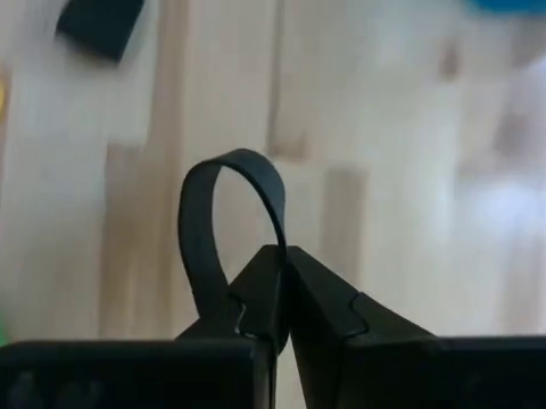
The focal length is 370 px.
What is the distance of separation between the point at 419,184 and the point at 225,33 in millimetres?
105

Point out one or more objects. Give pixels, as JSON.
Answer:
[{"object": "dark rubber band", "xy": [222, 222]}]

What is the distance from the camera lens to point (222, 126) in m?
0.141

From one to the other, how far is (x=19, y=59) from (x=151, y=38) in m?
0.045

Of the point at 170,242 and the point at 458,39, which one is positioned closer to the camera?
the point at 170,242

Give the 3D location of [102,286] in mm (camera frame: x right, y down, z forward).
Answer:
(-60, 29, 127)

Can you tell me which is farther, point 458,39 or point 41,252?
point 458,39

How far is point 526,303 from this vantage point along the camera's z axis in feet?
0.623

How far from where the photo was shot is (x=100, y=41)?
116 millimetres

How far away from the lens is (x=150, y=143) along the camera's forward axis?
0.132m

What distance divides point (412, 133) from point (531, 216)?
0.081 metres

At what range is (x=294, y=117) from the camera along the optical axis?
15.0 centimetres

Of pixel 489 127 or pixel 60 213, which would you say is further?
pixel 489 127

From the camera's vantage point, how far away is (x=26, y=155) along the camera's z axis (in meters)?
0.119

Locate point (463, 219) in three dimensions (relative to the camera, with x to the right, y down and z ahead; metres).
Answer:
(0.089, 0.007, 0.178)

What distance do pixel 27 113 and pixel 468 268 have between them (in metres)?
0.194

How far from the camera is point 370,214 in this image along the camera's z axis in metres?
0.161

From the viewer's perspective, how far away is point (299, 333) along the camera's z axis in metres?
0.089
